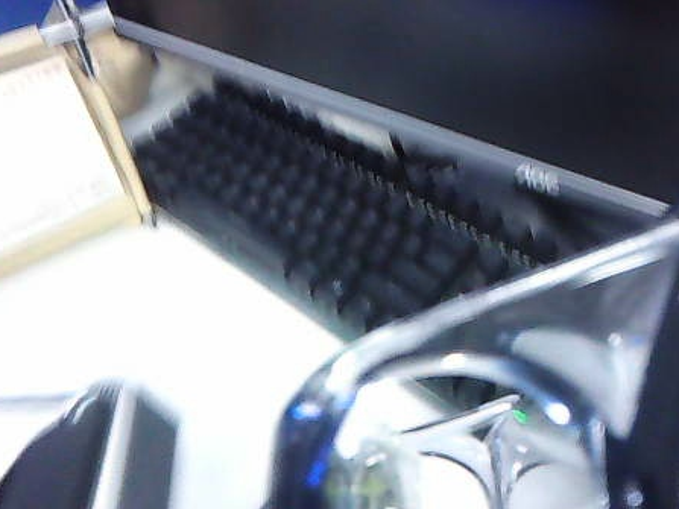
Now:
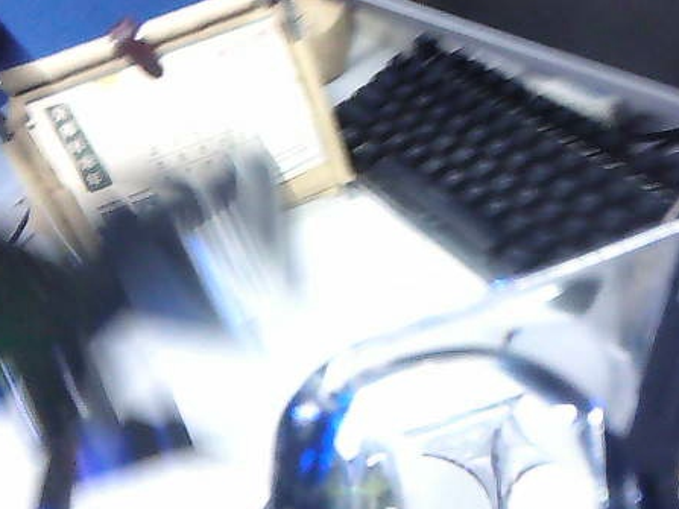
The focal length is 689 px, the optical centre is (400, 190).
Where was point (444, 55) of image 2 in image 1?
[241, 91]
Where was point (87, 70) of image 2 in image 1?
out of view
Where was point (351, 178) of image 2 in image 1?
[149, 208]
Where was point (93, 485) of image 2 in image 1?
out of view
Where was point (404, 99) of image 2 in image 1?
[204, 132]
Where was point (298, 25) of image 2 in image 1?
[90, 62]
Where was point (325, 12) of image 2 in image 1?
[122, 50]
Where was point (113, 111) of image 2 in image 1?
out of view
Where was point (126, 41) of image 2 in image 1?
out of view
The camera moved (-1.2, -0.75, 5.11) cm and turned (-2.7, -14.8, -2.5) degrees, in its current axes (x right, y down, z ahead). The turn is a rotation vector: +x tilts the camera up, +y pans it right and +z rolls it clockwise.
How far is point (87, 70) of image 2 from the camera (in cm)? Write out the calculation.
Match in image 1: out of view, so can't triangulate
Estimated depth ≈ 42.6 cm
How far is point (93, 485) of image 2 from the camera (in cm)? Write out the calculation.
Match in image 1: out of view, so can't triangulate
Estimated depth ≈ 20.7 cm
